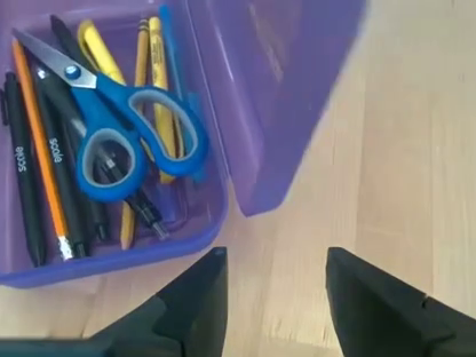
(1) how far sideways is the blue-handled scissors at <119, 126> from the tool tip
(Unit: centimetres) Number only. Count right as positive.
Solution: -7
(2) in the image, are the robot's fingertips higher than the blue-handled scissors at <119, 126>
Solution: no
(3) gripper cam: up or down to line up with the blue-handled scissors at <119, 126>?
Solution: up
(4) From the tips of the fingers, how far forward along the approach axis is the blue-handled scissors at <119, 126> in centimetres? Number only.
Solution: 11
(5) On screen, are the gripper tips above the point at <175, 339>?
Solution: yes
